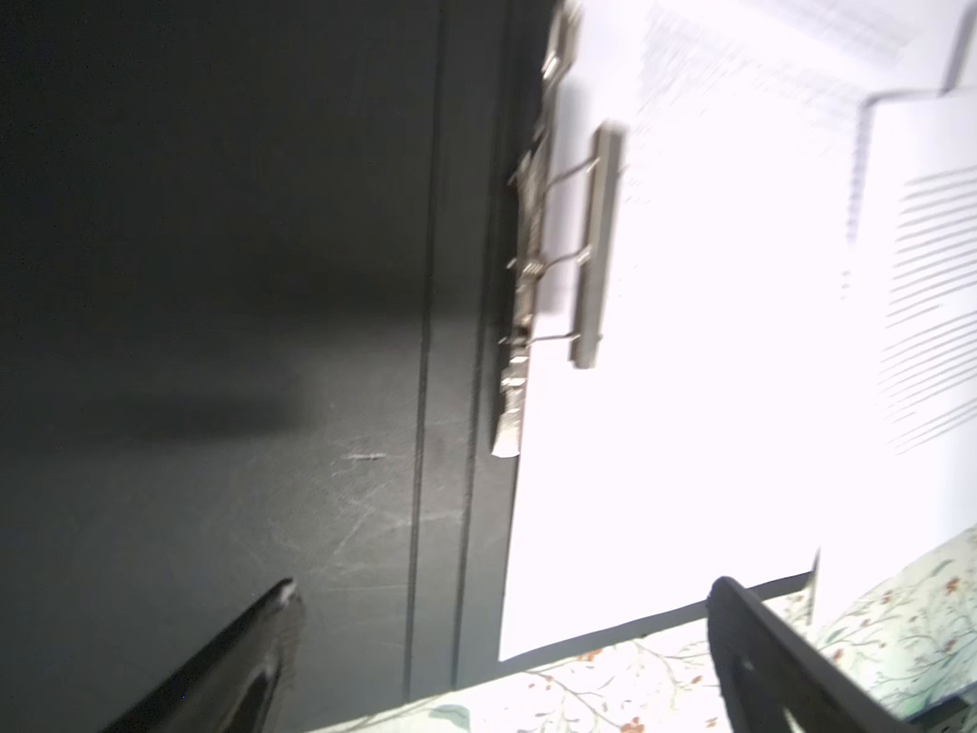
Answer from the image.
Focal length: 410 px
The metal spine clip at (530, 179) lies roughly 119 mm from the fingertips.
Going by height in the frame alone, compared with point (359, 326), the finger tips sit lower.
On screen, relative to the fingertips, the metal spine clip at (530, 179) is higher.
